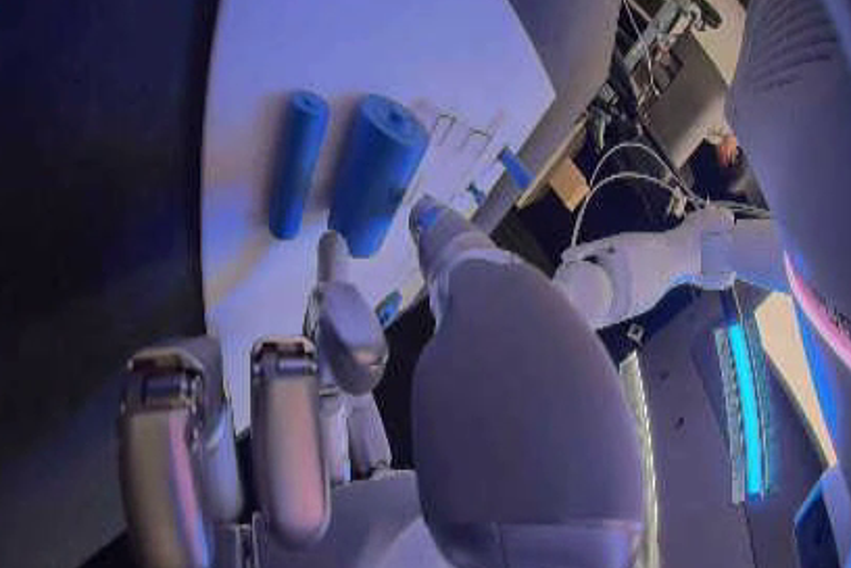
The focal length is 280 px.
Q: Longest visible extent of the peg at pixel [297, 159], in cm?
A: Approx. 4.7 cm
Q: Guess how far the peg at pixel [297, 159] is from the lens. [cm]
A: Approx. 8.8 cm
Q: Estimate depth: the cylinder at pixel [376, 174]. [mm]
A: Approx. 109 mm
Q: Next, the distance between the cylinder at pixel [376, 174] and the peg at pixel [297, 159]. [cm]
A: Approx. 3.4 cm
